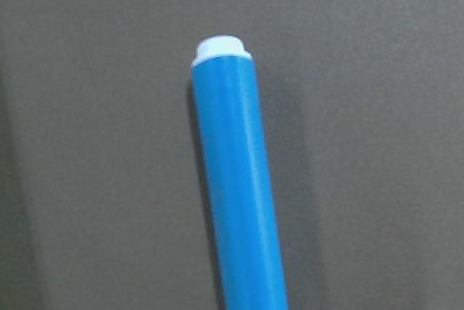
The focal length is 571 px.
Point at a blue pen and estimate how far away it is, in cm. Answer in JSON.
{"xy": [245, 278], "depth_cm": 13.6}
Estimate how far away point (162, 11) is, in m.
0.150
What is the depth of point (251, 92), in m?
0.137
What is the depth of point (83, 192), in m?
0.149
